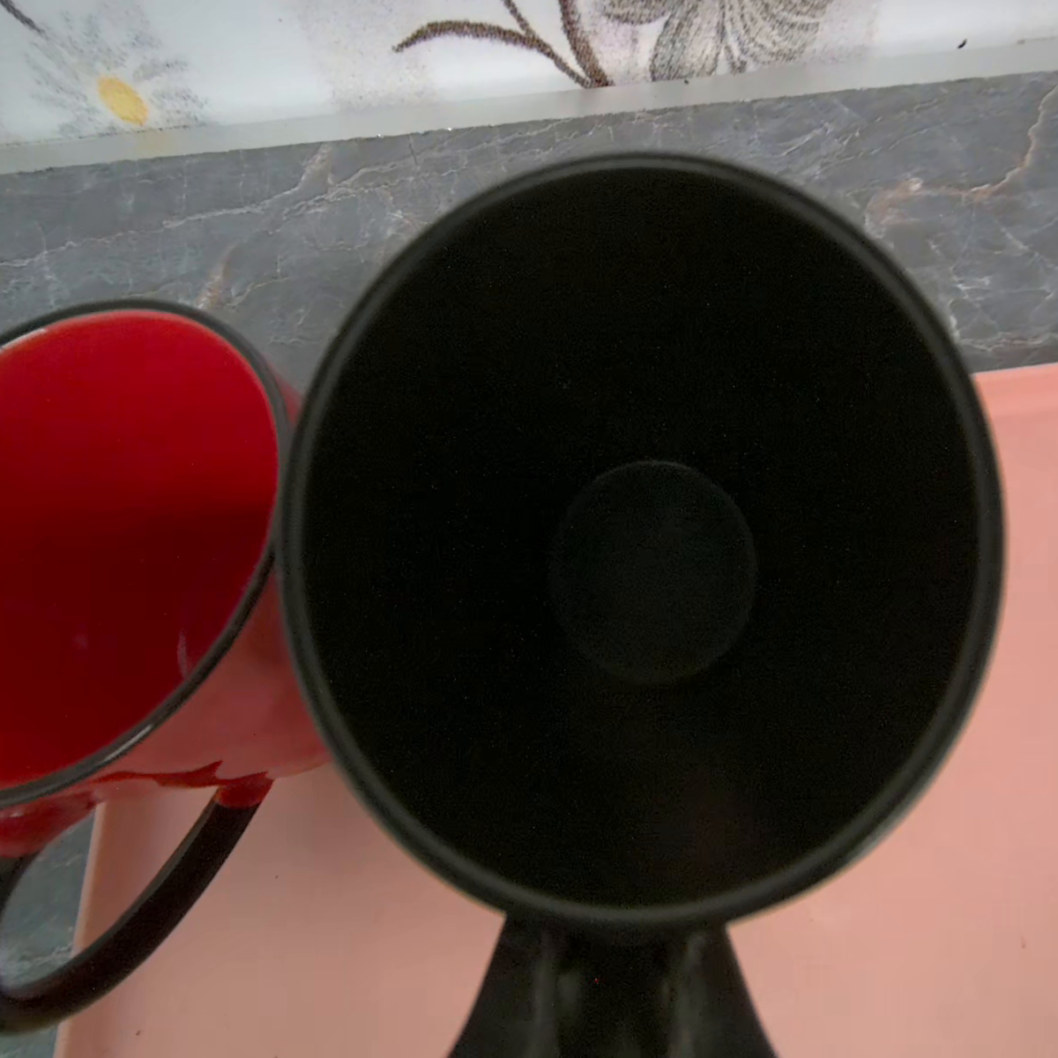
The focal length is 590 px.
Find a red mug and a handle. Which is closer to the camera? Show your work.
Red mug: pixel (41, 644), depth: about 13.4 cm
Handle: pixel (576, 997), depth: about 6.2 cm
Compare the depths: 6.2 < 13.4
Closer: handle
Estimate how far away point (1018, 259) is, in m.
0.214
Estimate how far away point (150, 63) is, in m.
0.271
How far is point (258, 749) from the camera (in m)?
0.119
